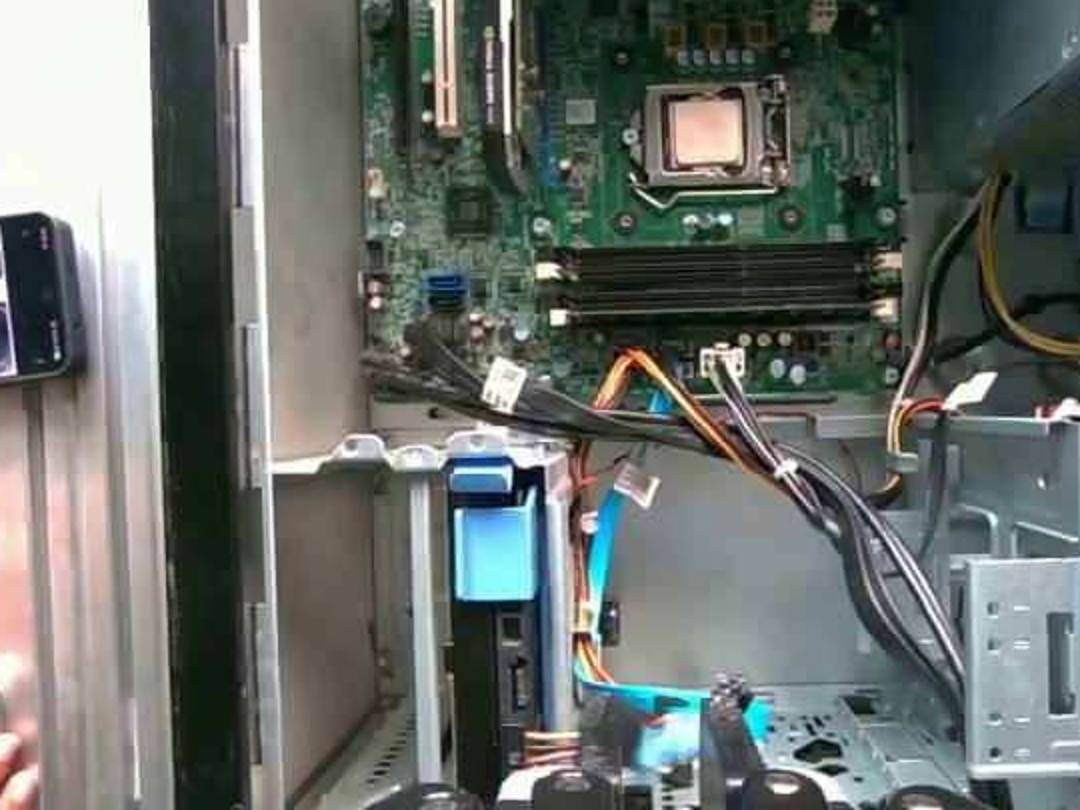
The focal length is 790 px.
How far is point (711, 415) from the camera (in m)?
0.31
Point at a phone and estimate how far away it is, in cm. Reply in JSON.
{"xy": [19, 303], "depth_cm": 37.1}
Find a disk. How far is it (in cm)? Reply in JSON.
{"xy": [499, 623], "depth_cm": 22.8}
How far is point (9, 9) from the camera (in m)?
0.38
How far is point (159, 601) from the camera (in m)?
0.39
